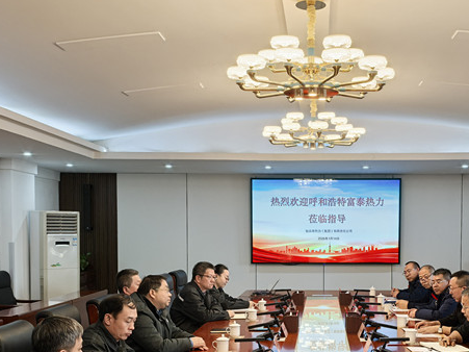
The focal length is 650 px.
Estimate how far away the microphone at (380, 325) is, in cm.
512.4
